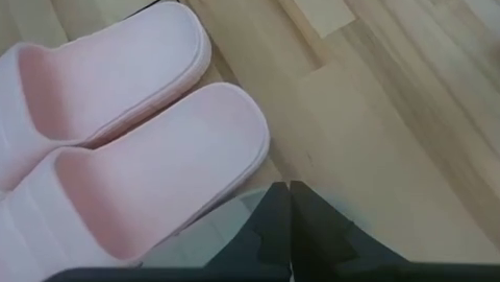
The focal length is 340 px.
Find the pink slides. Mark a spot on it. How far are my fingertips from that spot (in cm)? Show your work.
Where the fingertips would meet: at (289, 193), depth ≈ 10.9 cm
Pink slides: at (94, 133), depth ≈ 25.7 cm
Forward = object depth - fingertip depth = 25.7 - 10.9 = 14.8 cm
Right of the fingertips ≈ -13.5 cm
Down from the fingertips ≈ -2.0 cm
Straight-line distance = √(forward² + right² + down²) = √(14.8² + (-13.5)² + (-2.0)²) = 20.1 cm
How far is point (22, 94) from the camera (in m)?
0.233
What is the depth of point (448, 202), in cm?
29.0
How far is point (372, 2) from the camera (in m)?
0.342
